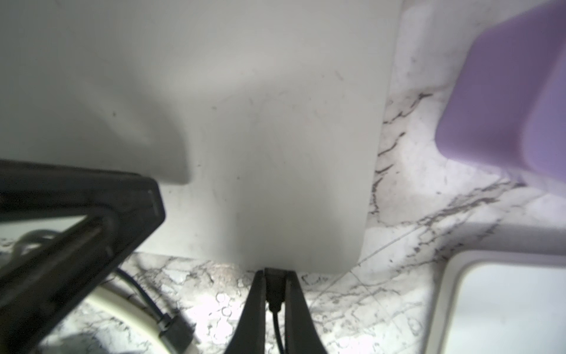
the laptop seen at [244, 92] offset left or right of the gripper = left 1.2 cm
gripper tip distance to the small black charger plug seen at [274, 286] = 0.6 cm
the laptop seen at [244, 92] depth from viewpoint = 7.3 cm
wrist image vertical delta from the gripper's centerline to the laptop seen at [244, 92] = up 8.0 cm
